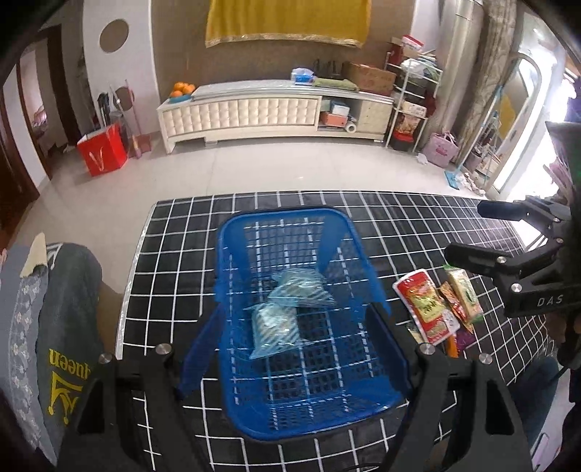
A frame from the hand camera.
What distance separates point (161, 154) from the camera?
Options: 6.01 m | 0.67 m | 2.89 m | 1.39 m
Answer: 1.39 m
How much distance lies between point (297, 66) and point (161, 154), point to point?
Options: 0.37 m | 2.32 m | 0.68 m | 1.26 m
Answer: 1.26 m
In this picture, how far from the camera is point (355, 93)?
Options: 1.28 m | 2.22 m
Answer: 1.28 m
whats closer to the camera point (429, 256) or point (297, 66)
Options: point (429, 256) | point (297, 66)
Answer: point (429, 256)
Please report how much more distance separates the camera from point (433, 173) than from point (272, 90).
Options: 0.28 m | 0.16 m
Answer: 0.28 m
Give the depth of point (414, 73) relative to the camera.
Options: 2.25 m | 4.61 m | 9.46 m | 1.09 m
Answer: 1.09 m
